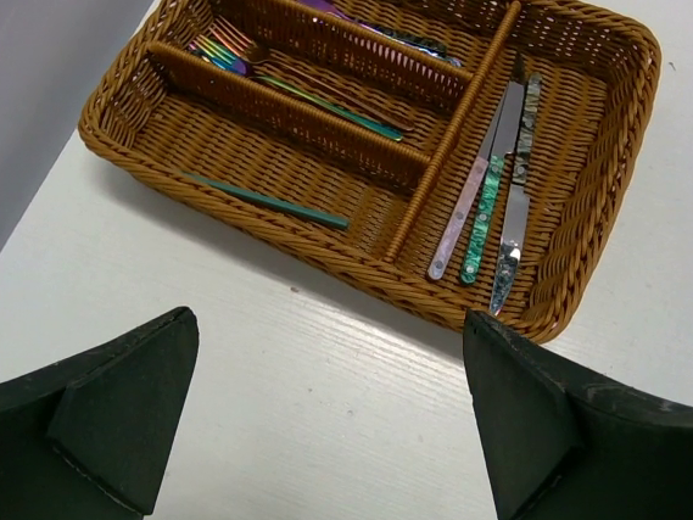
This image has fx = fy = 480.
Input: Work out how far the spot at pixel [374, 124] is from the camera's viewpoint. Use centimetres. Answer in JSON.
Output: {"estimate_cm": 42.0}
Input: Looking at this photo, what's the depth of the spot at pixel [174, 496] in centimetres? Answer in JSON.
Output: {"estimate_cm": 33.9}
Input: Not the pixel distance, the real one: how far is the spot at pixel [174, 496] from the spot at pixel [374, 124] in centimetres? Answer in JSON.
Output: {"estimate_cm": 33.4}
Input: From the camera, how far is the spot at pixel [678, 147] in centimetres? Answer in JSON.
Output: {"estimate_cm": 41.8}
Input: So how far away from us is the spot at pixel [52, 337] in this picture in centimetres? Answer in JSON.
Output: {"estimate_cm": 37.8}
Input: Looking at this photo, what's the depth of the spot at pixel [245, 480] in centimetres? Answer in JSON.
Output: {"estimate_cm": 34.1}
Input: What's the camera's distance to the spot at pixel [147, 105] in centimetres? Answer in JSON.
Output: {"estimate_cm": 42.2}
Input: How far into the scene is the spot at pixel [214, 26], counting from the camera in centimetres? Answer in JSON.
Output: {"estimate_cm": 44.6}
